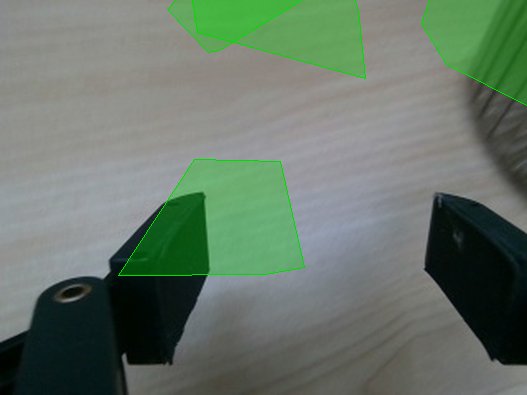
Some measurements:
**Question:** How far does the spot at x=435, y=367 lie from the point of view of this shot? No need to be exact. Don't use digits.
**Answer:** Four inches.

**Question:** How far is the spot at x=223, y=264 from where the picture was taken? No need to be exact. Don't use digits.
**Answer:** Five inches.

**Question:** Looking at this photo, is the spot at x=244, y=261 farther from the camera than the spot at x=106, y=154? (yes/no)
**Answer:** No.

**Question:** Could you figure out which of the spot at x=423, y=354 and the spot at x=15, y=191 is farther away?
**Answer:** The spot at x=15, y=191.

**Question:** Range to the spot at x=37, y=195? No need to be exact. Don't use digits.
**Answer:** Six inches.

